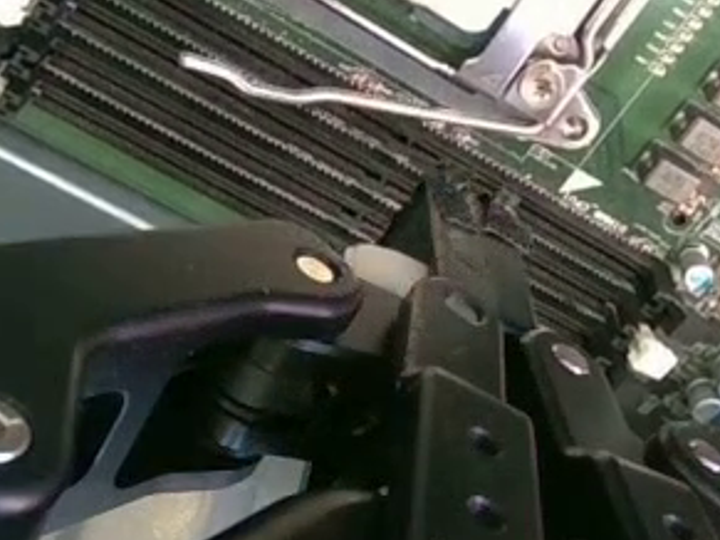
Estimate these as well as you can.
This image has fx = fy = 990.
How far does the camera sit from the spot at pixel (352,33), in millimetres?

191

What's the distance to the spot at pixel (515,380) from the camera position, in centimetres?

12

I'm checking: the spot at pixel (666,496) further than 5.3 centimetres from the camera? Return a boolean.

True

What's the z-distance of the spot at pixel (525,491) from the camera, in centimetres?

9

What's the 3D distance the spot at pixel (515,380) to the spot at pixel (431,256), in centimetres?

2

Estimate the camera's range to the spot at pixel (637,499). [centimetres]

9

